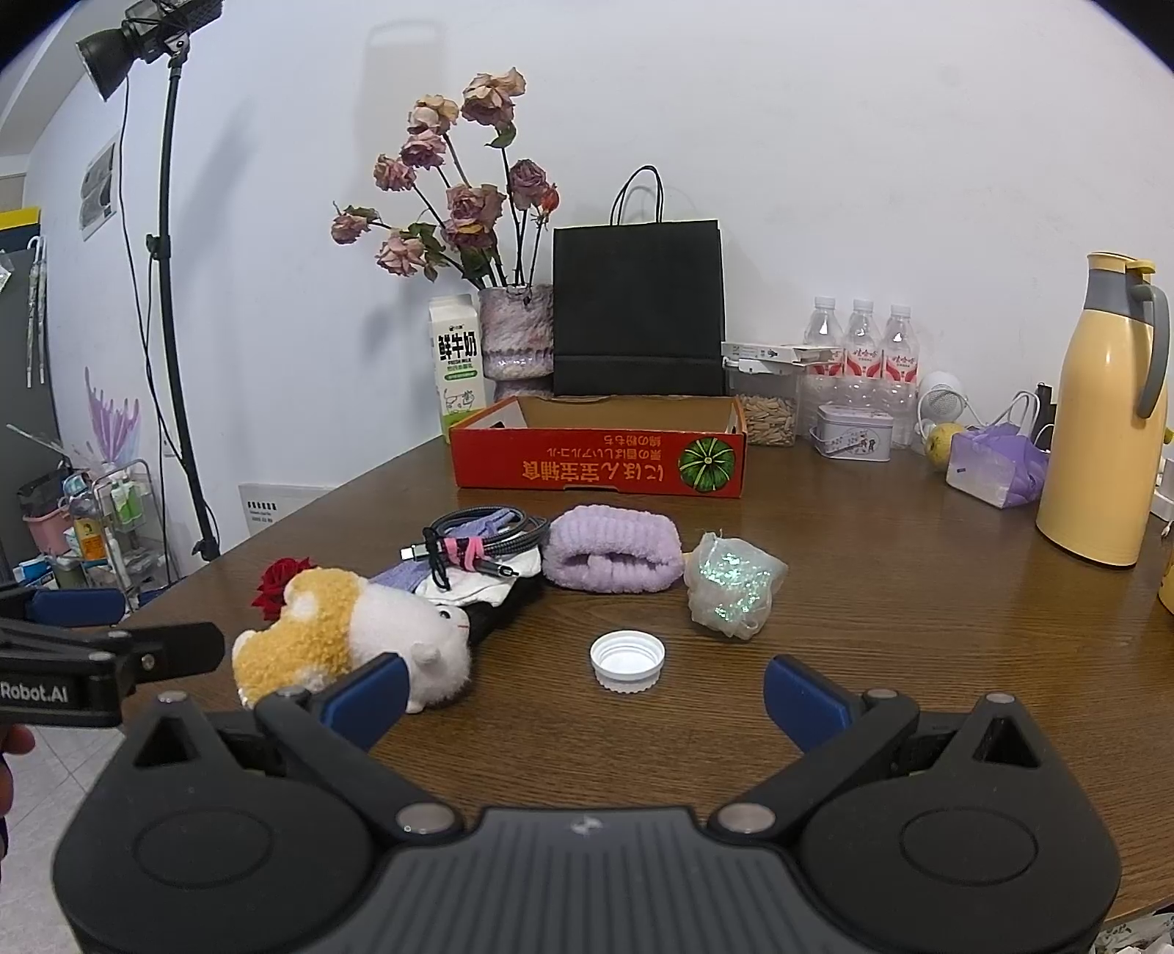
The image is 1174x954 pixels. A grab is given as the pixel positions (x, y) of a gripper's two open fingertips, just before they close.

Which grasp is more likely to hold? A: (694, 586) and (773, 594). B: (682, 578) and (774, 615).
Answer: B

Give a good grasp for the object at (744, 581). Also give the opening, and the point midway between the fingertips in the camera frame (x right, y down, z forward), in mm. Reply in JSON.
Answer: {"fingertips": [[668, 584], [800, 596]], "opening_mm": 84, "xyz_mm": [89, 38, 329]}

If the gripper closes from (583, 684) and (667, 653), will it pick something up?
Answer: Yes

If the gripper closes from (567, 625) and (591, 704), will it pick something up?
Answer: No

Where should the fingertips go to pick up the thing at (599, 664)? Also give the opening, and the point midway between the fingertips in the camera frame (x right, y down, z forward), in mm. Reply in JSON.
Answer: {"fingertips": [[574, 669], [681, 668]], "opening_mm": 62, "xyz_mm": [22, 81, 307]}

